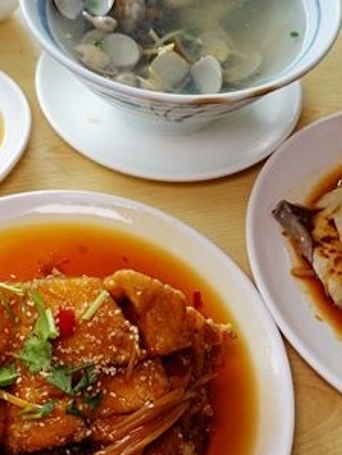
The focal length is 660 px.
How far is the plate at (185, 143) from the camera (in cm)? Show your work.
Opposite edges: (34, 88), (300, 119)
Physical size ≈ 21.0 cm
Apparent size = √((300 − 34)² + (119 − 88)²) = 268 px
Depth = focal length × physical size / apparent size = 660 × 21.0 / 268 = 51.7 cm
